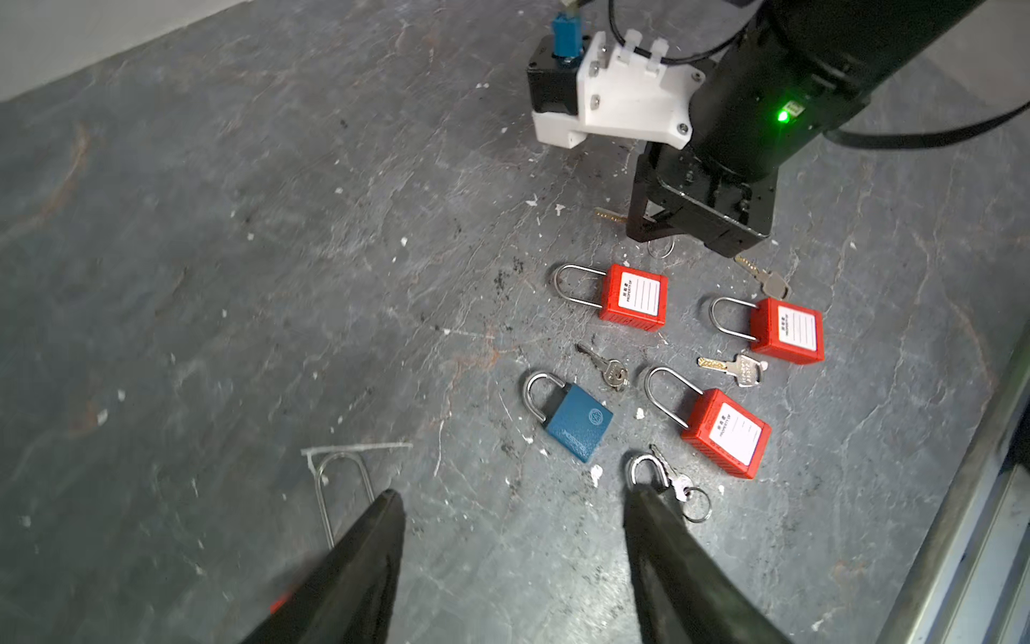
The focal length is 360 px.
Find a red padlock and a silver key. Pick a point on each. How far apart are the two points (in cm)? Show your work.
Red padlock: at (785, 325), depth: about 27.7 cm
Silver key: at (745, 367), depth: about 28.3 cm
Gap in the image plane: about 4.1 cm
Depth gap = 28.3 - 27.7 = 0.6 cm
Total distance = sqrt(gap in the image plane^2 + depth gap^2) = sqrt(4.1^2 + 0.6^2) = 4.1 cm
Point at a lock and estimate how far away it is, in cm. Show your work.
Pixel: (577, 425)
Edges: (526, 379), (600, 439)
Apparent span = sqrt((600 - 526)^2 + (439 - 379)^2) = 95 px
Physical span: about 6.3 cm
Depth = focal length * physical span / apparent span = 360 * 6.3 / 95 = 23.9 cm
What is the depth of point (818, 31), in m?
0.131
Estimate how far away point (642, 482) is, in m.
0.250
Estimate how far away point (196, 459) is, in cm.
22.7
